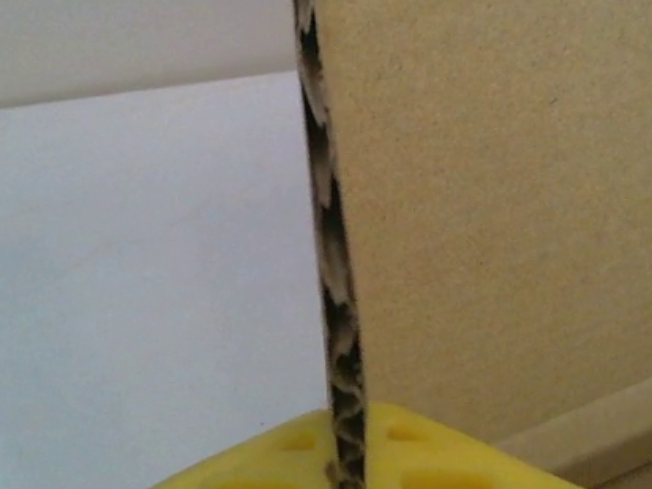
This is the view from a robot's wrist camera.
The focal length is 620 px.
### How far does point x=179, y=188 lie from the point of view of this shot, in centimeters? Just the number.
36.9

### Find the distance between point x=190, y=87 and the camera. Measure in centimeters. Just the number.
46.7

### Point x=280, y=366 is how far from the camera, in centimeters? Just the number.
26.5

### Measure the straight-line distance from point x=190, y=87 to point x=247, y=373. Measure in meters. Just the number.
0.276

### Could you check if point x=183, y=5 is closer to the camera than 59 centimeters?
yes

